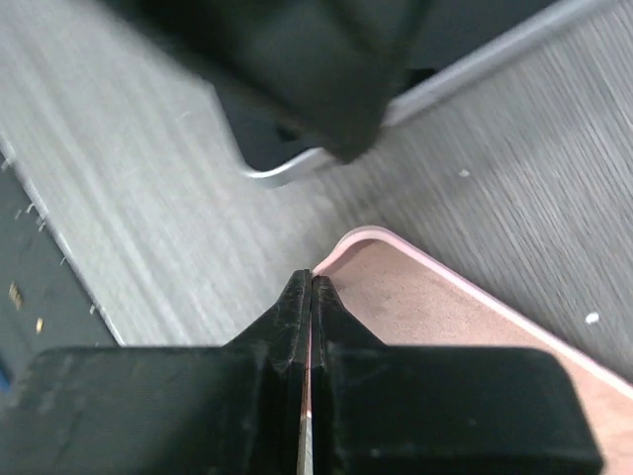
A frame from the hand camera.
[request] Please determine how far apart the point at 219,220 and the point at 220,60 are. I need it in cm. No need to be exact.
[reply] About 11 centimeters, straight-line.
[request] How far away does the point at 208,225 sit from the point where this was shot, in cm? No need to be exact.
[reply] Depth: 17 centimeters.
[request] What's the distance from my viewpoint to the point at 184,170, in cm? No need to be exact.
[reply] 17 centimeters, roughly.
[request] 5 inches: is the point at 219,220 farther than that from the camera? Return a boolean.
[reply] true
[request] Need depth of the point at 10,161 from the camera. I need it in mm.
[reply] I'd say 177 millimeters.
